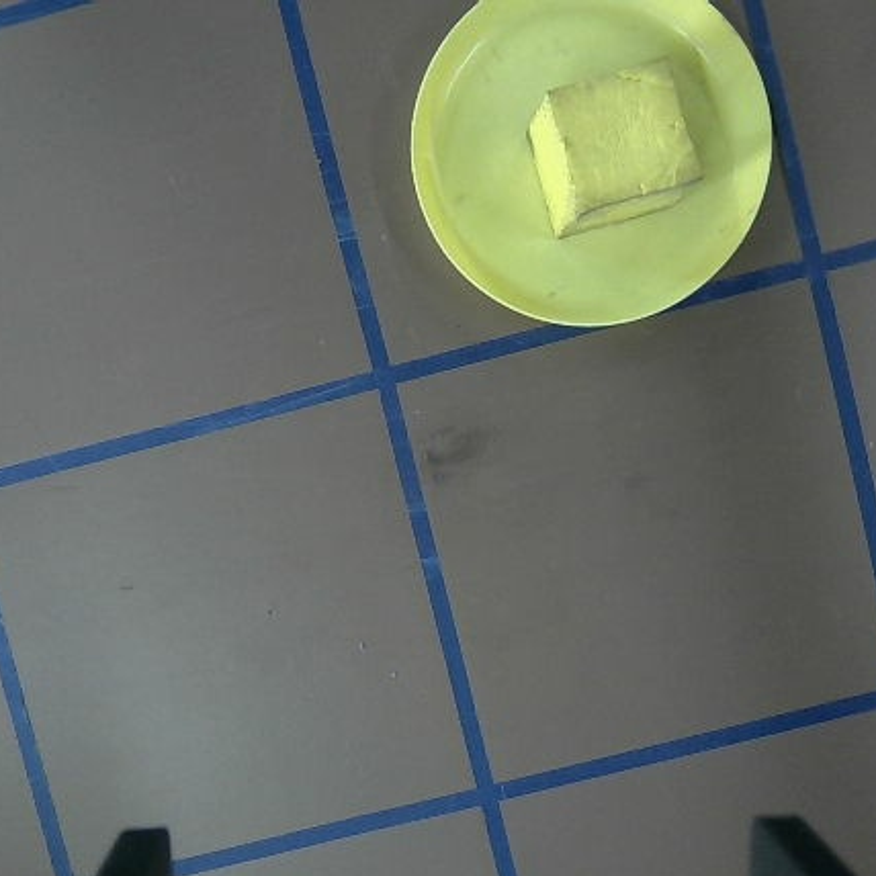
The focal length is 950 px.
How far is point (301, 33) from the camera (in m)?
0.500
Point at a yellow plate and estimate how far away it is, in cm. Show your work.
Position in the image: (512, 50)
Endpoints: (412, 162), (768, 162)
Size in the image = 768 - 412 = 356 px
Physical size: about 18.2 cm
Distance = focal length * physical size / size in the image = 950 * 18.2 / 356 = 48.6 cm
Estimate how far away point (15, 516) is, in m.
0.521
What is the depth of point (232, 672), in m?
0.525
